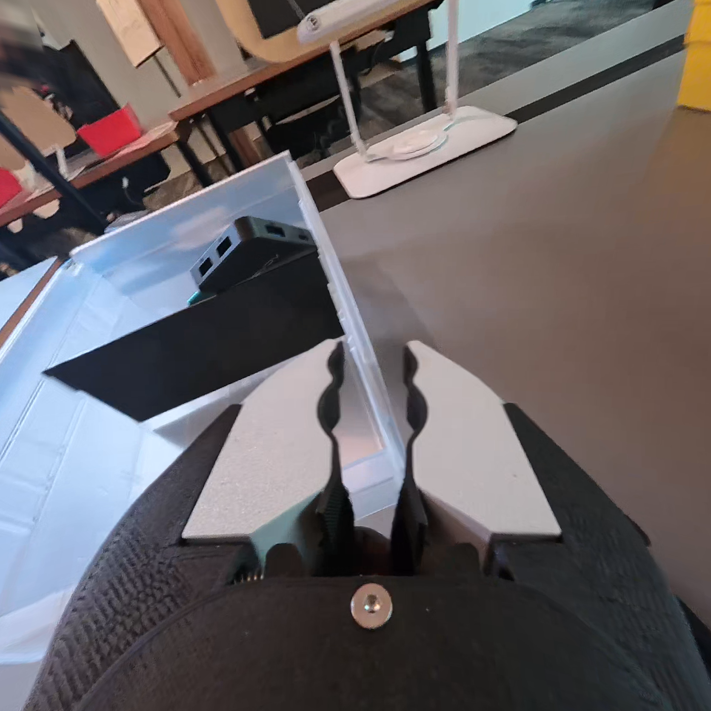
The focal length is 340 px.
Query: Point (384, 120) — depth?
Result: 118.7 inches
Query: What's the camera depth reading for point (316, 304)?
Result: 9.9 inches
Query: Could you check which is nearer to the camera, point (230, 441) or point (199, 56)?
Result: Point (230, 441)
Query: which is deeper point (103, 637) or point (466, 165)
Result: Point (466, 165)
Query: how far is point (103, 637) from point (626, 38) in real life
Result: 32.2 inches
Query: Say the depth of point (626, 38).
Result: 20.1 inches
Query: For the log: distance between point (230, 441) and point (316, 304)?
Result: 7.0 inches
